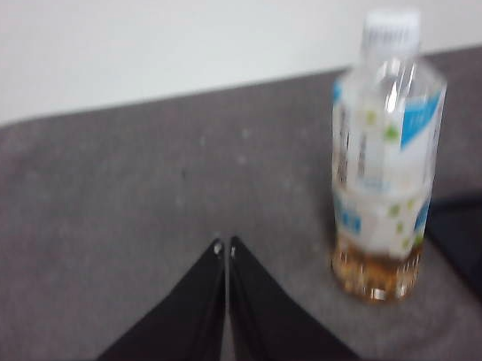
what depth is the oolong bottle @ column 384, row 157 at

Maybe 9.0in.

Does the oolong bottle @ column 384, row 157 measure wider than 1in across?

Yes

